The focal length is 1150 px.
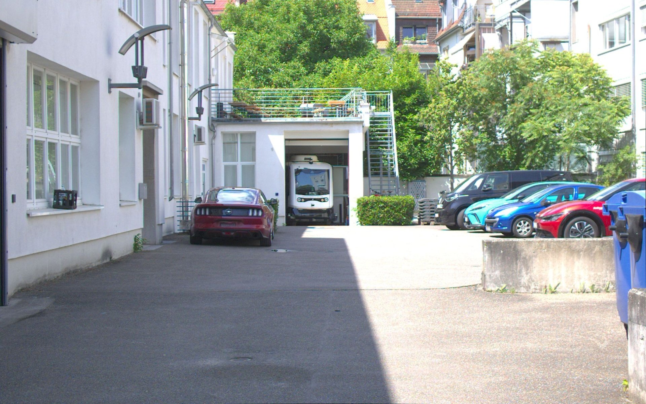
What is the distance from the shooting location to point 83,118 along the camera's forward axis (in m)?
19.7

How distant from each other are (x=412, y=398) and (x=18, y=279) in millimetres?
7842

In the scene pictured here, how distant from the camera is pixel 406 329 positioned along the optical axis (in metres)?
11.5

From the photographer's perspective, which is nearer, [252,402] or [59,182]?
[252,402]

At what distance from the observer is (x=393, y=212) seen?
136 ft

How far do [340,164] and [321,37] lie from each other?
65.4ft

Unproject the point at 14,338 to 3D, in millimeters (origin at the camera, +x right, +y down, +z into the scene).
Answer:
(-2957, 1353, 11150)

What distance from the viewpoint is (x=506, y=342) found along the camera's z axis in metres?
10.5

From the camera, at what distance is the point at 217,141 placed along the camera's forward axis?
4308 centimetres

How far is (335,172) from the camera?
46254 millimetres

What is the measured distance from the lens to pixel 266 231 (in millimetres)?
26225

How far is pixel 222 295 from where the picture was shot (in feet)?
47.0

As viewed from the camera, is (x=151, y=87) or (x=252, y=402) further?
(x=151, y=87)

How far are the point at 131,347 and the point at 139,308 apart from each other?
115 inches

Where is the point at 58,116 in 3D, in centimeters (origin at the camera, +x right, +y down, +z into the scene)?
(-414, -127, 1820)

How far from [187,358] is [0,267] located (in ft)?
15.6

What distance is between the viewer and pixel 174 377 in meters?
9.07

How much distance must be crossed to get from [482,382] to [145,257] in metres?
14.4

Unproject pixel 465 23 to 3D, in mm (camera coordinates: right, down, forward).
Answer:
(9203, -11007, 73211)

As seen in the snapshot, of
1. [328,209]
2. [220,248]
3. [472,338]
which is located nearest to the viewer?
[472,338]

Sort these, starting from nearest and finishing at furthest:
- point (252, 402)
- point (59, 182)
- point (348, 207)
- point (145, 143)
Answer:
1. point (252, 402)
2. point (59, 182)
3. point (145, 143)
4. point (348, 207)

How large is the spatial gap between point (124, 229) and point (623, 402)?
1490 centimetres

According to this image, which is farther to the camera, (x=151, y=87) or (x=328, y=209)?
(x=328, y=209)
